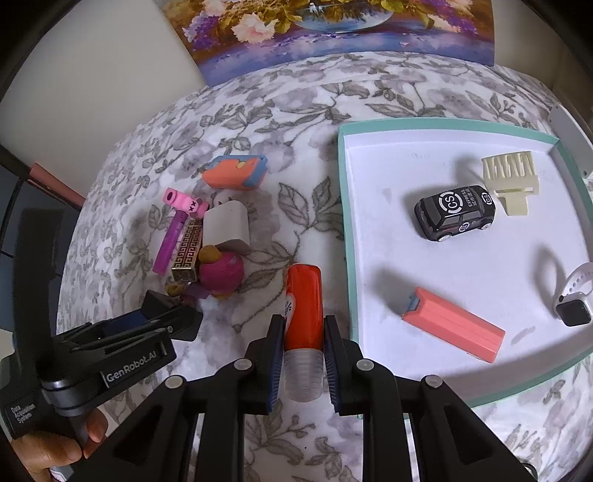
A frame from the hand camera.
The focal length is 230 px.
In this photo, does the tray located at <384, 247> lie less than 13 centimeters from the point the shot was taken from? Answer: no
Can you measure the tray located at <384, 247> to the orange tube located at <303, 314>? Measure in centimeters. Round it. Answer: 9
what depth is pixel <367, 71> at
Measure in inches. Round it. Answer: 9
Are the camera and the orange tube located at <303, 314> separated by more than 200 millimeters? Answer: no
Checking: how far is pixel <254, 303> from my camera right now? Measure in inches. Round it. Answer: 7
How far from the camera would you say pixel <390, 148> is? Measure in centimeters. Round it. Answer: 19
